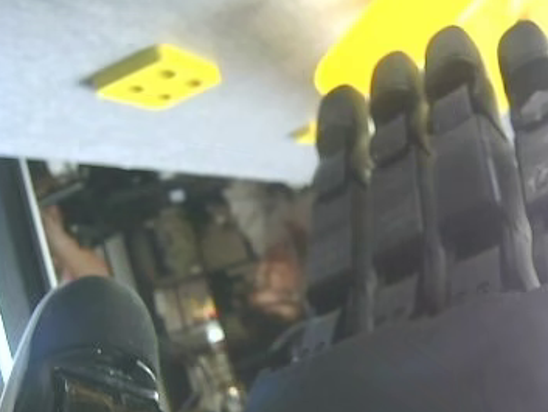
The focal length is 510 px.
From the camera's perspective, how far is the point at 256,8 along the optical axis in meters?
0.236

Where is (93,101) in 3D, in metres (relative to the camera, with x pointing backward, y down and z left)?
(-0.296, -0.053, 0.090)

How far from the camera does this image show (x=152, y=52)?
253 millimetres

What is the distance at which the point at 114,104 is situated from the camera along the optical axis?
0.994 feet

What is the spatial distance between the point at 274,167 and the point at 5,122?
0.251 metres

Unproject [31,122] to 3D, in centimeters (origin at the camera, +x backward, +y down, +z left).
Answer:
(-30.2, -4.3, 12.3)

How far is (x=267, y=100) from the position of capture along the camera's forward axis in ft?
1.121

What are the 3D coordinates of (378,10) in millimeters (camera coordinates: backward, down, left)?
(-208, -79, -42)

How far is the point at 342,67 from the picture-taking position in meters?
0.211

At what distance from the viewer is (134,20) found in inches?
9.02

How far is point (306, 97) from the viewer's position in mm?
349

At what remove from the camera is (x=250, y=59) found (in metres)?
0.282

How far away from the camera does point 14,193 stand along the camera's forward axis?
1.858 ft
